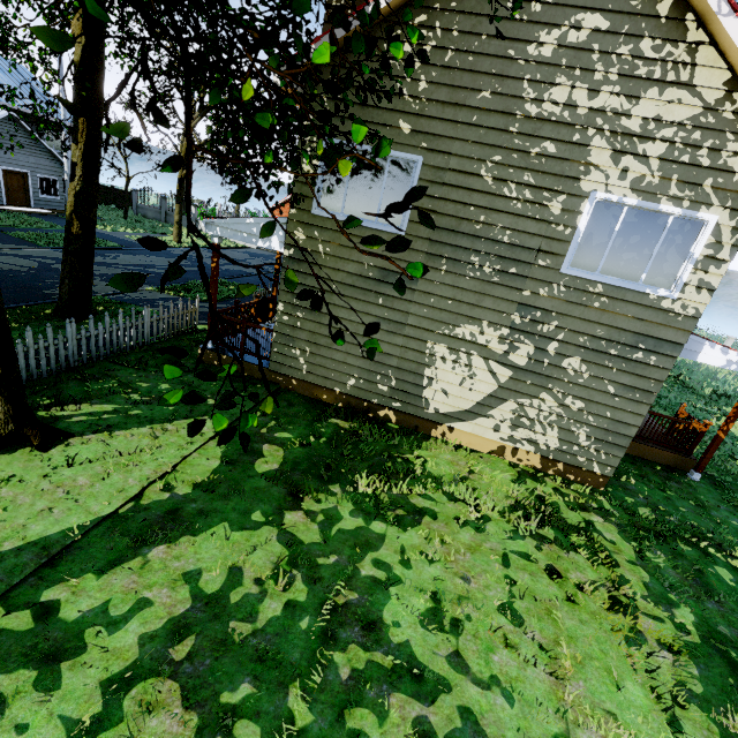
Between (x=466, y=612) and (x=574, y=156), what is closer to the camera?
(x=466, y=612)

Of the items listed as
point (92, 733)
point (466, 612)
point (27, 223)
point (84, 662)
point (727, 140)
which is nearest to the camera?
point (92, 733)

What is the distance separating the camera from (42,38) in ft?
4.19

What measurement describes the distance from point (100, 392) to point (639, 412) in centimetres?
1063

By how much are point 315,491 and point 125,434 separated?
3402 millimetres

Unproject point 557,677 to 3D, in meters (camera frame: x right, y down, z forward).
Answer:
(2.11, 3.45, 4.13)

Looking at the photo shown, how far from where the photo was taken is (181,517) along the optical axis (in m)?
5.00

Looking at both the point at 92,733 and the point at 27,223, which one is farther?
the point at 27,223

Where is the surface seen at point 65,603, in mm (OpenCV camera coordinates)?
(-3083, 2381, 3744)

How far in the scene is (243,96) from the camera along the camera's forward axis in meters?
1.85

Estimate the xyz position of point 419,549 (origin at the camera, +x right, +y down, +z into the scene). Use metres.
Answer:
(0.73, 2.63, 5.38)

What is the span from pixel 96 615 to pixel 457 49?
928 centimetres

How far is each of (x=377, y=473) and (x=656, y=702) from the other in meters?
4.45

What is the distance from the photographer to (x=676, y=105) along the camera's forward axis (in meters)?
5.77

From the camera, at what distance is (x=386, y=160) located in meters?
7.05

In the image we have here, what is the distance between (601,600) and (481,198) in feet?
22.1

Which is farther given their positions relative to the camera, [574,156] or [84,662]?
[574,156]

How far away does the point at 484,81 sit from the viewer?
626cm

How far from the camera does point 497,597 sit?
4840 mm

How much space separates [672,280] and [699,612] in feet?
17.3

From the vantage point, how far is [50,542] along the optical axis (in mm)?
4211

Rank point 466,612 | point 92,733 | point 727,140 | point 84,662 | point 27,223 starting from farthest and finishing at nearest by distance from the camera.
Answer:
point 27,223
point 727,140
point 466,612
point 84,662
point 92,733

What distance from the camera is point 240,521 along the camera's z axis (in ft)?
16.9
